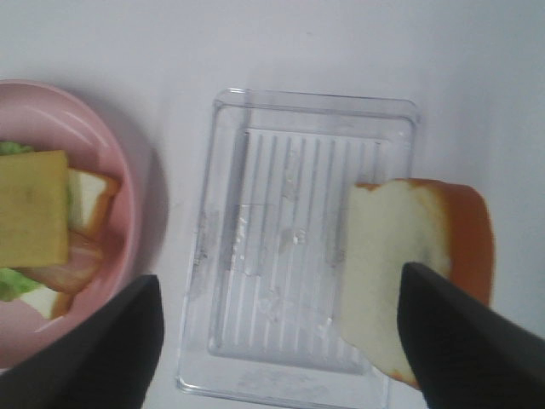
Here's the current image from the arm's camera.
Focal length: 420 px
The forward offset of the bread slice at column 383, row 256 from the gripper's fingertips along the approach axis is 103 mm.
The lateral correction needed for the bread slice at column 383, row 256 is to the right.
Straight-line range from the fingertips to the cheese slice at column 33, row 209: 248 mm.
